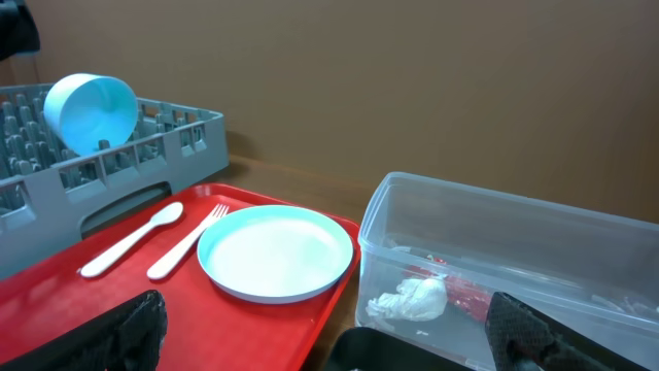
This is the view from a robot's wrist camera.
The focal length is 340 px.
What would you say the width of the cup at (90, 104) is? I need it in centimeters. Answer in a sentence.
The physical width of the cup at (90, 104) comes out to 11.7cm.
